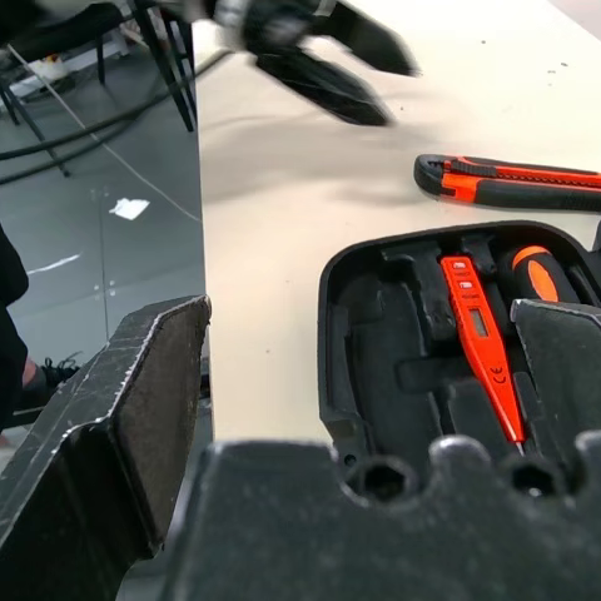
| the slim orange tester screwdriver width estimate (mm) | 18 |
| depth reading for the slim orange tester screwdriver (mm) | 234 |
